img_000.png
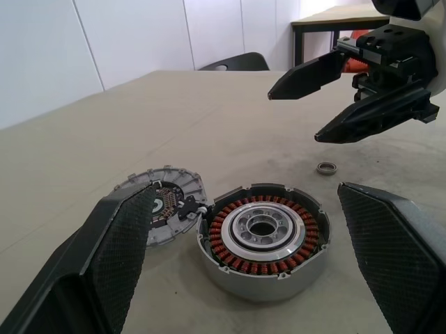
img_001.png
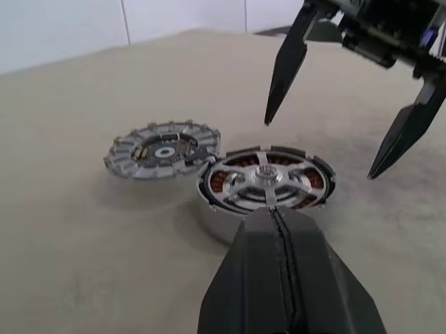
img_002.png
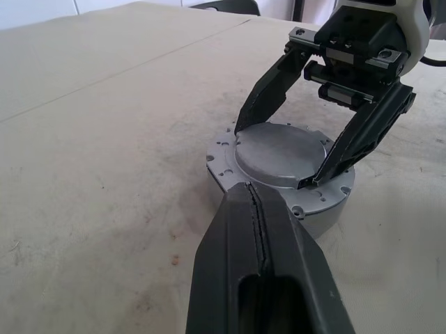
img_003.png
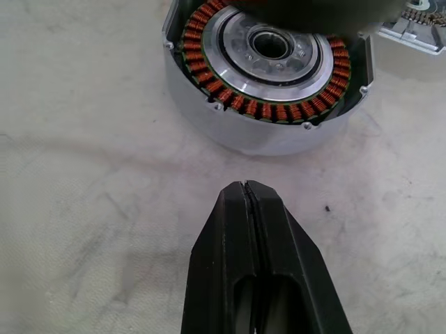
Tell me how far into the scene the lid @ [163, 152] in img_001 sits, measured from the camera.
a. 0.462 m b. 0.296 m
b
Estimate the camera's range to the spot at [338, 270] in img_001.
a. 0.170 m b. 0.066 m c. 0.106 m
b
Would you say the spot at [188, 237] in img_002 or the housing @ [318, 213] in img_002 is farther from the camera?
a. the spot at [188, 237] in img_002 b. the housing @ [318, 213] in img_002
a
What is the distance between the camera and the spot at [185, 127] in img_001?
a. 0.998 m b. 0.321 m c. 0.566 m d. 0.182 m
b
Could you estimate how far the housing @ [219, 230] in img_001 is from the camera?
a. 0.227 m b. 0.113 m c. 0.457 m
a
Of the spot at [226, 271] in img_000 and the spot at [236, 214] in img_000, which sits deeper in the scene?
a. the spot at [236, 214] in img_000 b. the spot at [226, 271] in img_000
a
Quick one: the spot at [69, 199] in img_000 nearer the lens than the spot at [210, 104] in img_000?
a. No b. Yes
b
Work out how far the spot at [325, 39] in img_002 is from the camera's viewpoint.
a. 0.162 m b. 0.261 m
a
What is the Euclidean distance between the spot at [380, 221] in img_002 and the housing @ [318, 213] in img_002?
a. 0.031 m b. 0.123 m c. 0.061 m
c
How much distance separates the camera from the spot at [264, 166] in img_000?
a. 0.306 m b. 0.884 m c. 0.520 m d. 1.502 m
a
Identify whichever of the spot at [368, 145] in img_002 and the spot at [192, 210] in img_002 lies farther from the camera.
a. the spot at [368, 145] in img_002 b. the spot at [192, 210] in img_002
b
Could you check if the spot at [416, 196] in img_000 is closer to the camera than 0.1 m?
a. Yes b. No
b
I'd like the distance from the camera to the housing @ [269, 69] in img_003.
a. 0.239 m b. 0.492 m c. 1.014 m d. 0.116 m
d
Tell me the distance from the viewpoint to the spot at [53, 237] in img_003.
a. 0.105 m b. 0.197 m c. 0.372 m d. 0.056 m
a
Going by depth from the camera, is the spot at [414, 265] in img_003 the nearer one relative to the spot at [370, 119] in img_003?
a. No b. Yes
b
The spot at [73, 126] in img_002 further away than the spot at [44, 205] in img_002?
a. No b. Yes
b
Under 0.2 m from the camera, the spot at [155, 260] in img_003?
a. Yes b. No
a
